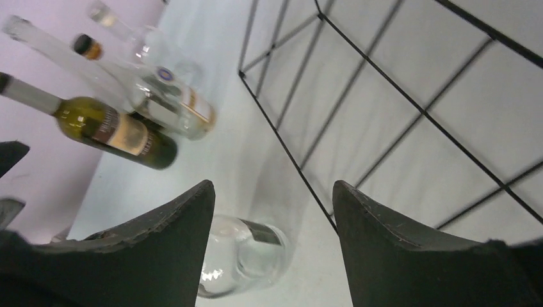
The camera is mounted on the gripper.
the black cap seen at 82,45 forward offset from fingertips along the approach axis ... 26 centimetres.
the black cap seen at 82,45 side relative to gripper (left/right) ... Left.
